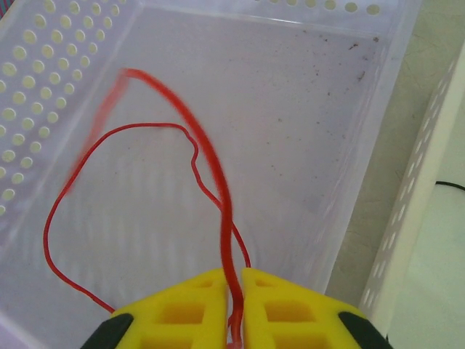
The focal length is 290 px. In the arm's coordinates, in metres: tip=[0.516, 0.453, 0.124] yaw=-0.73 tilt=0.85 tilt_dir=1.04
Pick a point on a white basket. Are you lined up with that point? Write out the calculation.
White basket: at (286, 81)
Going straight down, the gripper lands at: (267, 283)
Offset right in the picture ≈ 0.024 m
Offset up in the picture ≈ 0.145 m
Picture right, in the arm's axes = (cos(yaw), sin(yaw)) = (cos(-0.73), sin(-0.73)) = (0.745, -0.667)
Picture up, in the arm's axes = (-sin(yaw), cos(yaw)) = (0.667, 0.745)
Move = offset right × picture right + offset up × picture up = 0.024 × (0.745, -0.667) + 0.145 × (0.667, 0.745) = (0.115, 0.092) m
Goal = tip + move = (0.516, 0.453) + (0.115, 0.092) = (0.631, 0.545) m
Length of the move = √(0.115² + 0.092²) = 0.147 m
Lined up (within 0.02 m)? 0.147 ≥ 0.02, so no
